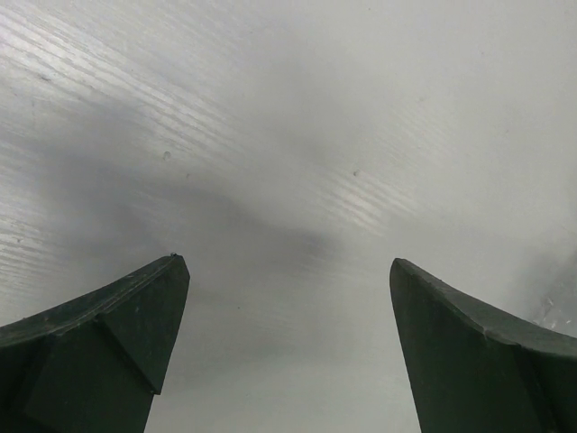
[request] depth from camera for the point at column 415, row 46
Roughly is fine.
[reply] 20 centimetres
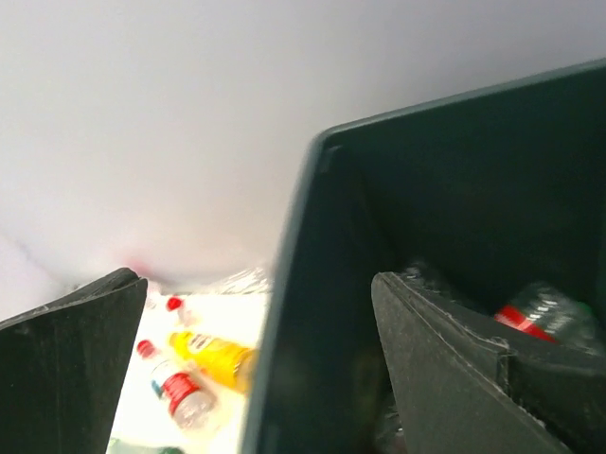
[request] depth from camera for the point at column 272, row 308
Roughly is fine.
[reply] 28 centimetres
